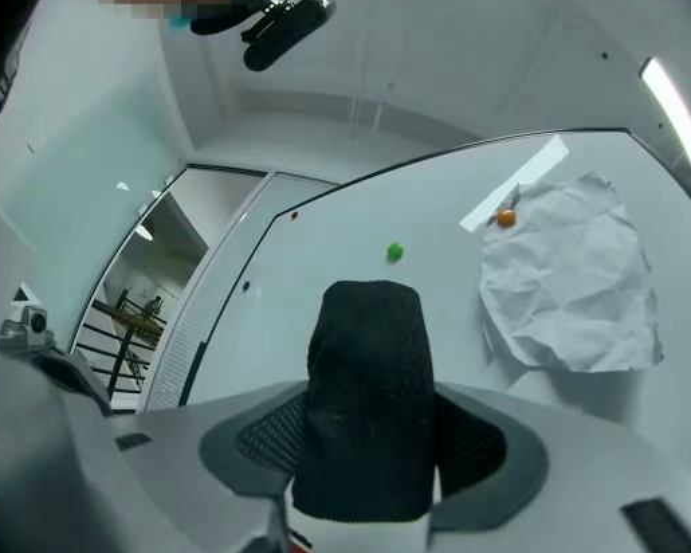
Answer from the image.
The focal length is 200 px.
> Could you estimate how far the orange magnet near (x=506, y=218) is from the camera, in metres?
0.238 m
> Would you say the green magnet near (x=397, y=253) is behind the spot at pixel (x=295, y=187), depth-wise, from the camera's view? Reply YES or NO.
NO
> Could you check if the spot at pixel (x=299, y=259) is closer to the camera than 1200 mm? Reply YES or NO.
YES
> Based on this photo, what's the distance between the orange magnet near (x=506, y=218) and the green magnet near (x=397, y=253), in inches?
7.0 in
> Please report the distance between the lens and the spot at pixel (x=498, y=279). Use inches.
8.1 in
